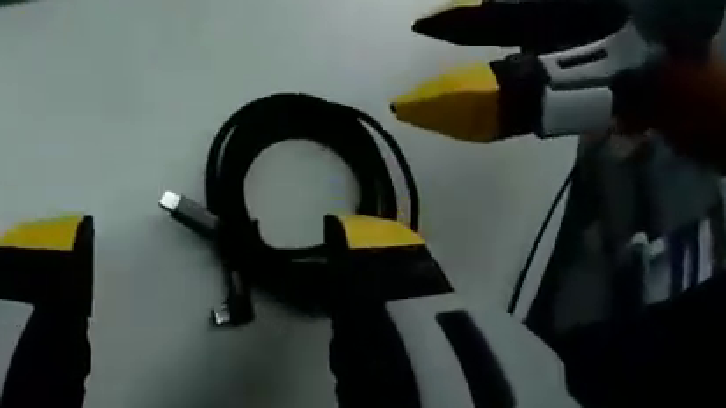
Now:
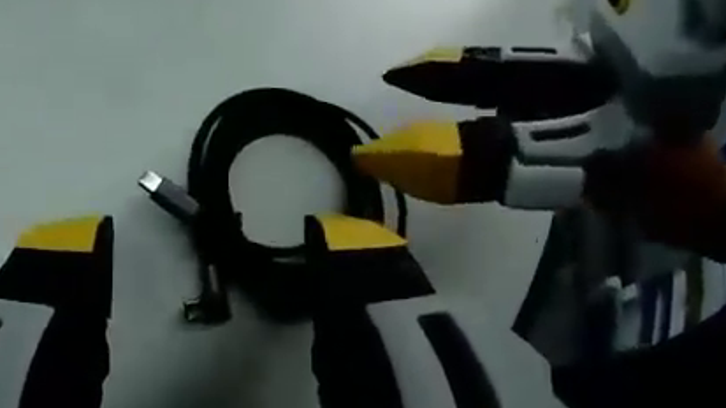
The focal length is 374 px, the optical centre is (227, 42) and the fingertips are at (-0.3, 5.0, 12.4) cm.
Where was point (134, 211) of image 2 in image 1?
[154, 228]
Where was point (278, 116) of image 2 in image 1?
[290, 121]
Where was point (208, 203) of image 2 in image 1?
[226, 214]
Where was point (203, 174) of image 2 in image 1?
[219, 184]
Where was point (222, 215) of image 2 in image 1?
[240, 224]
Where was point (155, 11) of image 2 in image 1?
[159, 31]
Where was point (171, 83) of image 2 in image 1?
[180, 100]
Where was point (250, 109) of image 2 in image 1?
[262, 117]
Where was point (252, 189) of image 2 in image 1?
[268, 196]
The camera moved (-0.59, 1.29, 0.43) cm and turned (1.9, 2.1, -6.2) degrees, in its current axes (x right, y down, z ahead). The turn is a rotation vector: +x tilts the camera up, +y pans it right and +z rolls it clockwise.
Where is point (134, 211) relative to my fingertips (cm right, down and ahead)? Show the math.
In image 1: (154, 228)
Lens distortion: too large to triangulate
Depth by eye ≈ 13.5 cm
Right of the camera ≈ -3.7 cm
Down from the camera ≈ 6.8 cm
Offset = (right, down, depth) - fingertips = (-3.7, 6.8, 13.5) - (-0.3, 5.0, 12.4) = (-3.4, 1.8, 1.1) cm
If I closed now, would that point be between the fingertips? maybe
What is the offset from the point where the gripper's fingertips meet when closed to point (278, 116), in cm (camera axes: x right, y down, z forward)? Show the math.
In image 1: (290, 121)
Lens distortion: small
With the camera's turn undone = (290, 121) rotated by (-1.9, -2.1, 6.2) degrees = (267, 139)
Disparity in y = 139 - 116 = 23 px
Pixels from centre = 139 - 42 = 97 px
Depth = (focal length * move down - pixels from centre * move ahead) / disparity = (374 * 1.29 - 97 * 0.43) / 23 = (482.46 - 41.71) / 23 = 440.75 / 23 = 19.2 cm
Right of the camera ≈ 2.7 cm
Down from the camera ≈ 3.9 cm
Offset = (right, down, depth) - fingertips = (2.7, 3.9, 19.2) - (-0.3, 5.0, 12.4) = (3.0, -1.1, 6.8) cm
If I closed now, would that point be between the fingertips? no
